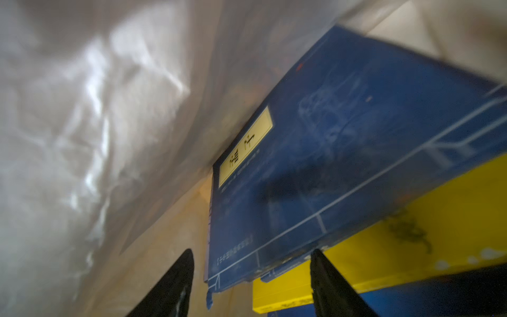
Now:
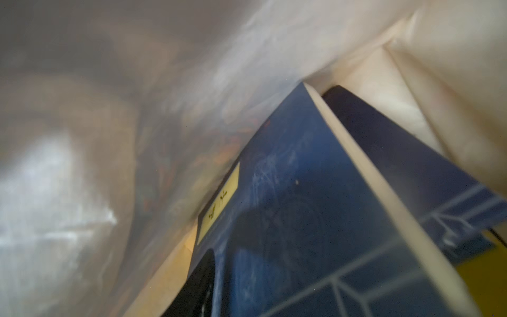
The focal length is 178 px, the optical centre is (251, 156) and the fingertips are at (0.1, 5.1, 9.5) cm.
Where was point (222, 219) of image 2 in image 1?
[256, 156]
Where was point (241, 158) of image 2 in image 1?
[268, 103]
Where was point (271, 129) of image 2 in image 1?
[310, 69]
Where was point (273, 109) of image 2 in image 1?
[304, 52]
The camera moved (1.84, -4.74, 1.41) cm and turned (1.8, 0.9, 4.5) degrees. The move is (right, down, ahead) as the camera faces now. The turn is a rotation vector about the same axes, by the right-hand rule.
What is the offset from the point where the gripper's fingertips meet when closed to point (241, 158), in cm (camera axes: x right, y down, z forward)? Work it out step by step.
Same point in image 1: (268, 103)
Lens distortion: small, but non-square pixels can throw off triangulation
Estimated depth ≈ 15.9 cm
Right of the camera = (x - centre x) · depth / focal length = (241 - 251) · 15.9 / 178 = -0.9 cm
Down from the camera = (y - centre y) · depth / focal length = (158 - 156) · 15.9 / 178 = 0.2 cm
Offset = (right, down, depth) - fingertips = (-0.9, 0.2, 15.9) - (0.1, 5.1, 9.5) = (-1.0, -4.9, 6.4) cm
Between the fingers? no
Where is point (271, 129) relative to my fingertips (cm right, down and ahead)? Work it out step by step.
Same point in image 1: (310, 69)
Lens distortion: small
Without the rotation = (310, 69) rotated by (-1.8, -0.9, -4.5) degrees = (299, 72)
Shift in y = 72 - 129 = -57 px
Pixels from centre = 72 - 156 = -84 px
Depth = (focal length · move down - pixels from centre · move ahead) / shift = (178 · (-4.74) - (-84) · 1.41) / (-57) = (-843.72 - (-118.44)) / (-57) = -725.28 / (-57) = 12.7 cm
Right of the camera = (x - centre x) · depth / focal length = (271 - 251) · 12.7 / 178 = 1.4 cm
Down from the camera = (y - centre y) · depth / focal length = (129 - 156) · 12.7 / 178 = -1.9 cm
Offset = (right, down, depth) - fingertips = (1.4, -1.9, 12.7) - (0.1, 5.1, 9.5) = (1.3, -7.0, 3.2) cm
Between the fingers? no
